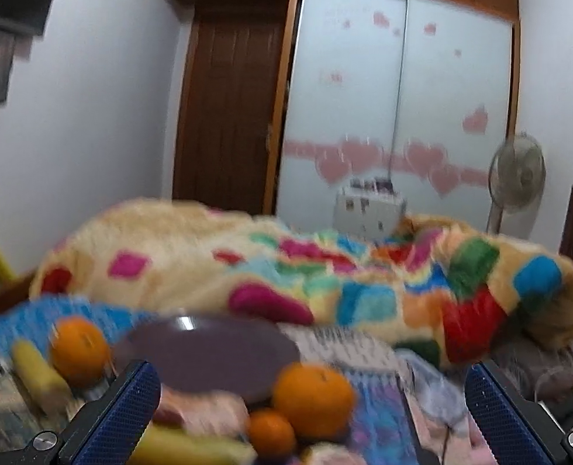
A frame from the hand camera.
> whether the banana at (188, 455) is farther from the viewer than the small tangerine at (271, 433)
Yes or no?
no
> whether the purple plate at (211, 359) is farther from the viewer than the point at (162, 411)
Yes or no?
yes
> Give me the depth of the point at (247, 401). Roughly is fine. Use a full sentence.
The depth of the point at (247, 401) is 27 cm.
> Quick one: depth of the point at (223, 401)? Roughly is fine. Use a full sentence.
From where the picture was taken, the point at (223, 401) is about 25 cm away.
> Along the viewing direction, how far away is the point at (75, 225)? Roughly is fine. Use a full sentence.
The point at (75, 225) sits 177 cm from the camera.
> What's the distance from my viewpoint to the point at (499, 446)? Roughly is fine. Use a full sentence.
The camera sees the point at (499, 446) at a depth of 8 cm.
